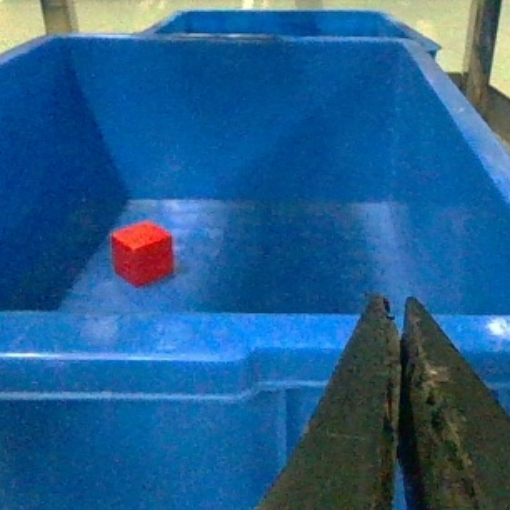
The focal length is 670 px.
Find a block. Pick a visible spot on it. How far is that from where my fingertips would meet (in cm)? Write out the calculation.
Where the fingertips would meet: pixel (392, 318), depth: about 10.1 cm
Block: pixel (140, 254), depth: about 51.8 cm
Forward = object depth - fingertip depth = 51.8 - 10.1 = 41.7 cm
Right of the fingertips: about -15.8 cm
Down from the fingertips: about 4.5 cm
Straight-line distance = sqrt(forward^2 + right^2 + down^2) = sqrt(41.7^2 + (-15.8)^2 + 4.5^2) = 44.8 cm
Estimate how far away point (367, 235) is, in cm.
62.4
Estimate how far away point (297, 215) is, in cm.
65.8
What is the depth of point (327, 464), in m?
0.067
